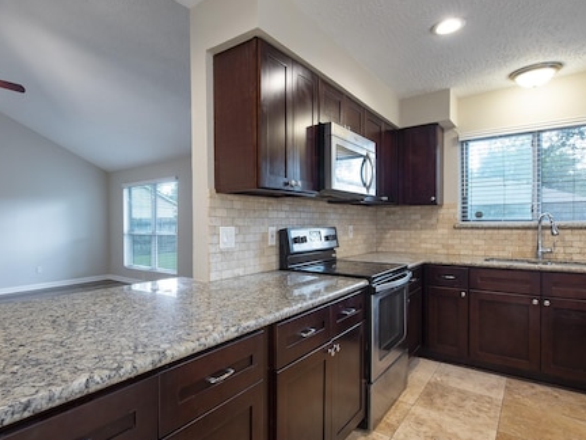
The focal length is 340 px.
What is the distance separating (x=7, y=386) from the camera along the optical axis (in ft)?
2.01

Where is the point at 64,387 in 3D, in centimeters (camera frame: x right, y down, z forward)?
(-47, 34, 64)

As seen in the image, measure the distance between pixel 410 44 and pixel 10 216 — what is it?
6971mm

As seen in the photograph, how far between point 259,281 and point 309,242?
0.82 metres

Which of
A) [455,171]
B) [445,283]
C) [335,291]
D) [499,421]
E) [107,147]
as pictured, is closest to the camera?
[335,291]

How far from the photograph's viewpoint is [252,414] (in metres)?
1.20

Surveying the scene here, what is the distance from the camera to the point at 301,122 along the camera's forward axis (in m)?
2.14

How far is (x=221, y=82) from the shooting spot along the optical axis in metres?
1.92

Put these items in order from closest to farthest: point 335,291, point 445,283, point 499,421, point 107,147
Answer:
point 335,291 → point 499,421 → point 445,283 → point 107,147

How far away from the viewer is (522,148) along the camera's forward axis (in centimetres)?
354

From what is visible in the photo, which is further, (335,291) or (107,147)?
(107,147)

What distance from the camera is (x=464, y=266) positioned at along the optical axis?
10.1 ft

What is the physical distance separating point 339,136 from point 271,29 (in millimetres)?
790

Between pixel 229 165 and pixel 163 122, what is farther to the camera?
pixel 163 122

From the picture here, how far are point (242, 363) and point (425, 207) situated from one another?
10.4ft

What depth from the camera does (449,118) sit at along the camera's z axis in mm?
3499

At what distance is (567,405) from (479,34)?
2.57 meters

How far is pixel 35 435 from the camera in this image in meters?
0.61

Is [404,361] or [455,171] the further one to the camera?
[455,171]

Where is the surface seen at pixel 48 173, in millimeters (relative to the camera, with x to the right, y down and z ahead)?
(-4966, -948, 6358)

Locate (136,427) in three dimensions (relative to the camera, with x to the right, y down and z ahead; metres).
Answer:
(-0.39, 0.51, 0.79)

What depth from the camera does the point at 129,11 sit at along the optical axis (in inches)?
111

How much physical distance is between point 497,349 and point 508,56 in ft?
7.48
